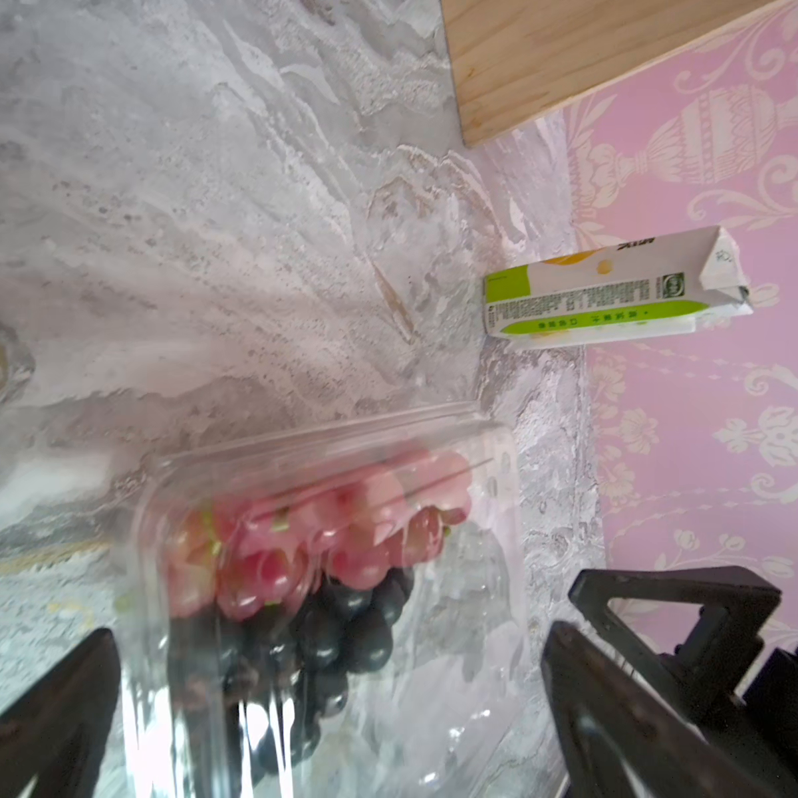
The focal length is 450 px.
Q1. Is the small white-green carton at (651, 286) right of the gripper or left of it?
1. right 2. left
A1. 1

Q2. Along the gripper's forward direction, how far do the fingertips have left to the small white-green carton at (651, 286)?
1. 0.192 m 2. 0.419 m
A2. 1

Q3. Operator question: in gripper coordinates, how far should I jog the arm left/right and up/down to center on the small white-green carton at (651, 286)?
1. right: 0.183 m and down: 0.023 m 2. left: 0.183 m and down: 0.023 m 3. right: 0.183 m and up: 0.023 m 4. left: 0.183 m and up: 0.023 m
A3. 3

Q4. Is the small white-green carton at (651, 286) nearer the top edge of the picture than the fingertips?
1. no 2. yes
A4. 2

